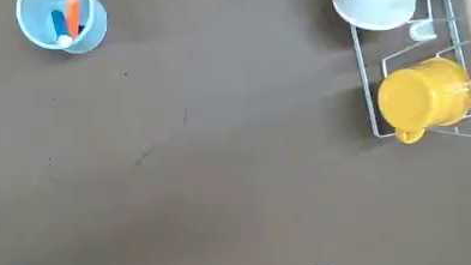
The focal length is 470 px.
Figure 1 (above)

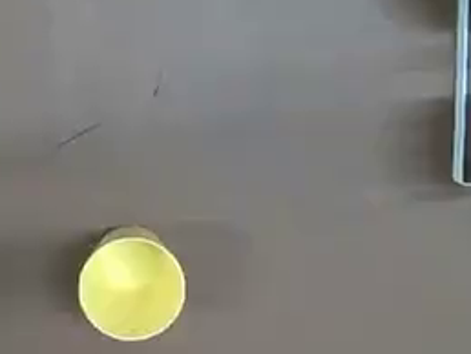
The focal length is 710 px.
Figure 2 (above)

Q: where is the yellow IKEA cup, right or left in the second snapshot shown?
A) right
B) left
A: B) left
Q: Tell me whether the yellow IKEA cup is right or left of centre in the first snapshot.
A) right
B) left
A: A) right
